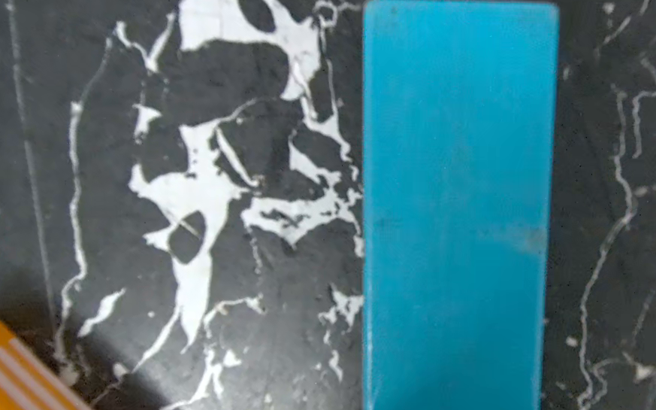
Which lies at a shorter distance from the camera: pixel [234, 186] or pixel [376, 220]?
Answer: Closer: pixel [376, 220]
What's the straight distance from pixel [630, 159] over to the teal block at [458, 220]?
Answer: That's roughly 4 centimeters.
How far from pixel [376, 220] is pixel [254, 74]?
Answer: 4 centimeters or so.
